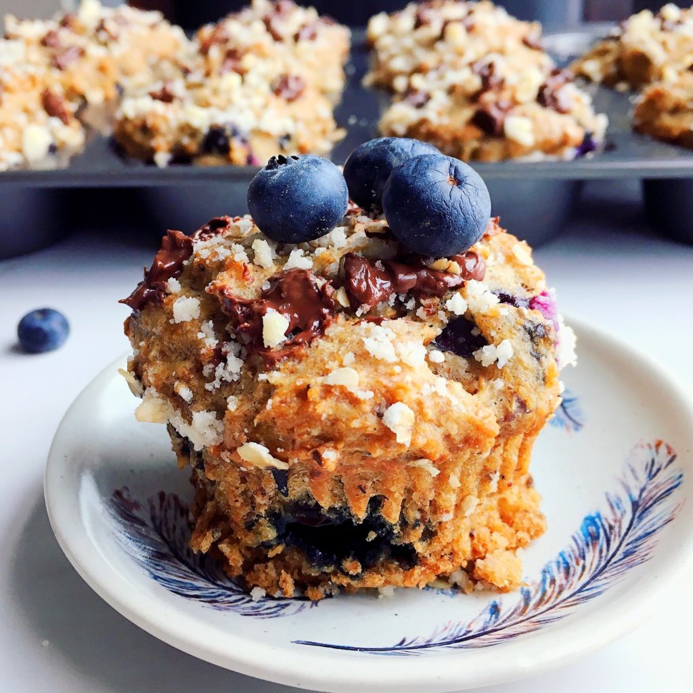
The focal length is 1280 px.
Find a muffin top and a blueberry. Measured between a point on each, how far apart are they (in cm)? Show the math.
Muffin top: pixel (344, 344), depth ≈ 19.4 cm
Blueberry: pixel (436, 205), depth ≈ 19.4 cm
Difference in the image plane ≈ 2.5 cm
Depth difference = 19.4 - 19.4 = 0.0 cm
Distance = √(difference in the image plane² + depth difference²) = √(2.5² + 0.0²) = 2.5 cm
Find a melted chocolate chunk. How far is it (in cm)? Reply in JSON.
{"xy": [392, 279], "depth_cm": 19.9}
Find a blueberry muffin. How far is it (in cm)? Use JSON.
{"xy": [354, 375], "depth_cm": 18.8}
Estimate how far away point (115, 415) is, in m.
0.23
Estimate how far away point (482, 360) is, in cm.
19.8
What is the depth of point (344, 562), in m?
0.20
